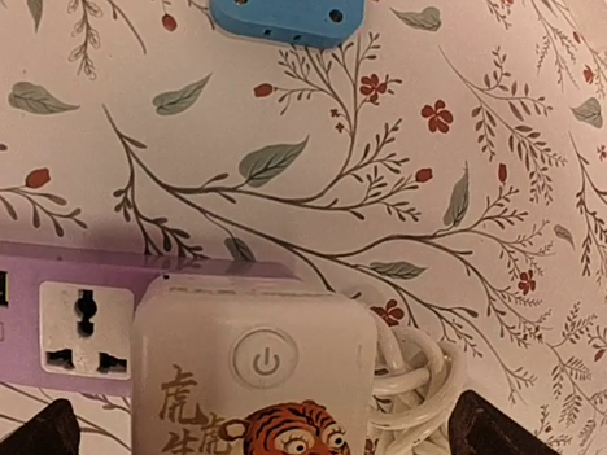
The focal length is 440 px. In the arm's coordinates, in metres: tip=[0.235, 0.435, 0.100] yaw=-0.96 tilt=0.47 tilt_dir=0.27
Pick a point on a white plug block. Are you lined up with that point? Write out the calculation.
White plug block: pixel (254, 408)
Going straight down, the gripper lands at: (264, 426)
Offset right in the picture ~ -0.003 m
Offset up in the picture ~ 0.008 m
Picture right, in the arm's axes = (cos(yaw), sin(yaw)) = (cos(-0.96), sin(-0.96)) = (0.574, -0.819)
Picture up, in the arm's axes = (-sin(yaw), cos(yaw)) = (0.819, 0.574)
Move = offset right * picture right + offset up * picture up = -0.003 * (0.574, -0.819) + 0.008 * (0.819, 0.574) = (0.005, 0.007) m
Target = tip + move = (0.235, 0.435) + (0.005, 0.007) = (0.240, 0.442) m
Distance to move = sqrt(0.005**2 + 0.007**2) = 0.009 m
Lined up (within 0.02 m)? 0.009 < 0.02, so yes
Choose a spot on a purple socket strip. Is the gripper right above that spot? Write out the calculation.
Purple socket strip: pixel (11, 318)
Going straight down, the gripper lands at: (264, 426)
Offset right in the picture ~ -0.080 m
Offset up in the picture ~ 0.013 m
Picture right, in the arm's axes = (cos(yaw), sin(yaw)) = (cos(-0.96), sin(-0.96)) = (0.574, -0.819)
Picture up, in the arm's axes = (-sin(yaw), cos(yaw)) = (0.819, 0.574)
Move = offset right * picture right + offset up * picture up = -0.080 * (0.574, -0.819) + 0.013 * (0.819, 0.574) = (-0.035, 0.073) m
Target = tip + move = (0.235, 0.435) + (-0.035, 0.073) = (0.200, 0.508) m
Distance to move = sqrt((-0.035)**2 + 0.073**2) = 0.081 m
Lined up (within 0.02 m)? 0.081 >= 0.02, so no
